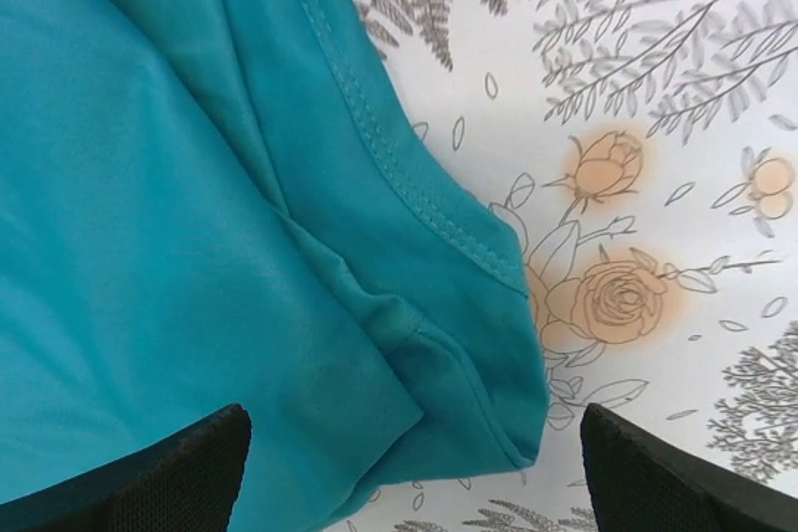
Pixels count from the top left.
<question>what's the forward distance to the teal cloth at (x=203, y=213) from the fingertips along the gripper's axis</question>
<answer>I'd say 4.6 cm.</answer>
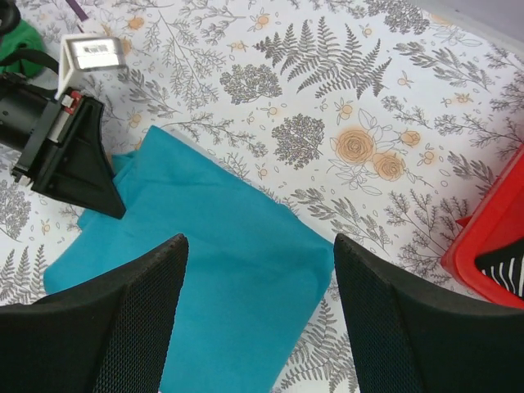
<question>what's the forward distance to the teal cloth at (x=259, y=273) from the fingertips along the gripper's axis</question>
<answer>I'd say 6.0 cm.</answer>
